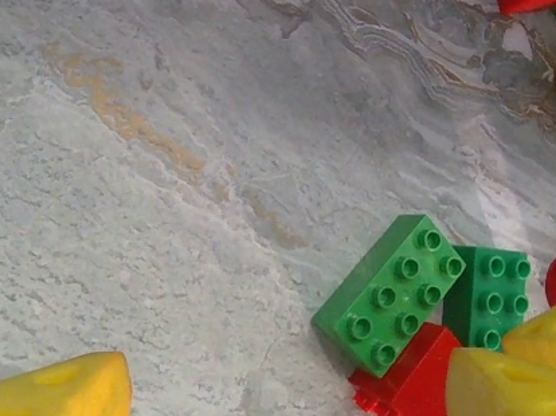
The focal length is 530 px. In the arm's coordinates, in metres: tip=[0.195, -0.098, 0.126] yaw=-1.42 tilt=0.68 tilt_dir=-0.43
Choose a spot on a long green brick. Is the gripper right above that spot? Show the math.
Long green brick: pixel (391, 291)
Spot straight below the gripper: (161, 305)
Gap right in the picture: about 0.088 m
Gap up in the picture: about 0.004 m
Picture right, in the arm's axes = (cos(yaw), sin(yaw)) = (cos(-1.42), sin(-1.42)) = (0.150, -0.989)
Picture up, in the arm's axes = (-sin(yaw), cos(yaw)) = (0.989, 0.150)
Move = gap right * picture right + gap up * picture up = 0.088 * (0.150, -0.989) + 0.004 * (0.989, 0.150) = (0.017, -0.086) m
Goal = tip + move = (0.195, -0.098) + (0.017, -0.086) = (0.212, -0.184) m
Length of the move = sqrt(0.017^2 + (-0.086)^2) = 0.088 m
Lined up (within 0.02 m)? 0.088 >= 0.02, so no
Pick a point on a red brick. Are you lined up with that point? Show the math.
Red brick: pixel (421, 385)
Spot straight below the gripper: (161, 305)
Gap right in the picture: about 0.094 m
Gap up in the picture: about -0.032 m
Picture right, in the arm's axes = (cos(yaw), sin(yaw)) = (cos(-1.42), sin(-1.42)) = (0.150, -0.989)
Picture up, in the arm's axes = (-sin(yaw), cos(yaw)) = (0.989, 0.150)
Move = gap right * picture right + gap up * picture up = 0.094 * (0.150, -0.989) + (-0.032) * (0.989, 0.150) = (-0.018, -0.098) m
Goal = tip + move = (0.195, -0.098) + (-0.018, -0.098) = (0.177, -0.196) m
Length of the move = sqrt((-0.018)^2 + (-0.098)^2) = 0.100 m
Lined up (within 0.02 m)? 0.100 >= 0.02, so no
